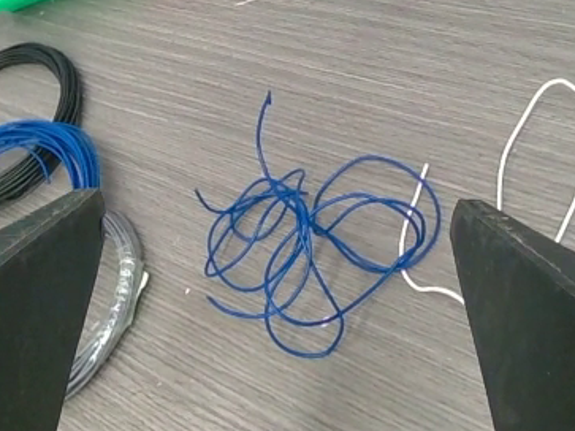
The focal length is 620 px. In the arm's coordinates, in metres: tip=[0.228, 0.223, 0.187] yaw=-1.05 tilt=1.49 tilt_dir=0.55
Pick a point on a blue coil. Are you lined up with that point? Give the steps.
Blue coil: at (274, 200)
Spot straight below the gripper: (397, 385)
Error right in the picture ≈ -0.059 m
Error up in the picture ≈ 0.104 m
Picture right, in the arm's axes = (cos(yaw), sin(yaw)) = (cos(-1.05), sin(-1.05)) = (0.498, -0.867)
Picture up, in the arm's axes = (-sin(yaw), cos(yaw)) = (0.867, 0.498)
Move = error right × picture right + error up × picture up = -0.059 × (0.498, -0.867) + 0.104 × (0.867, 0.498) = (0.061, 0.103) m
Goal = tip + move = (0.228, 0.223) + (0.061, 0.103) = (0.289, 0.326) m
Distance to move = √(0.061² + 0.103²) = 0.120 m
Lined up (within 0.02 m)? 0.120 ≥ 0.02, so no
